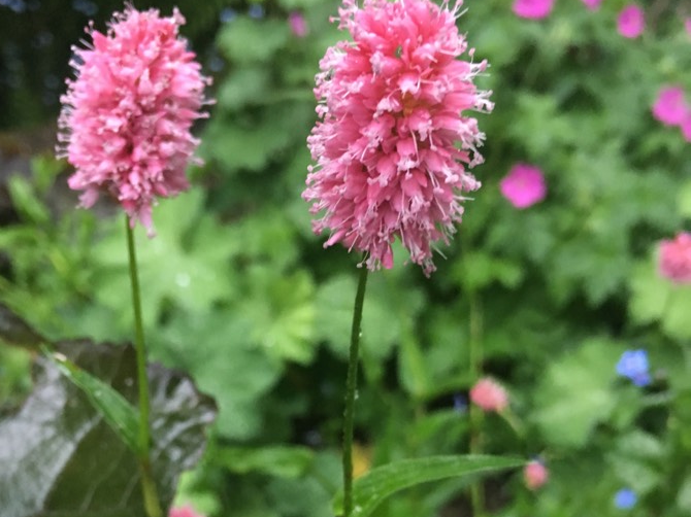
How far back from the lens is the pink floret near <395, 127> (centimeters)? The camera is 18.3 cm from the pink floret near <395, 127>.
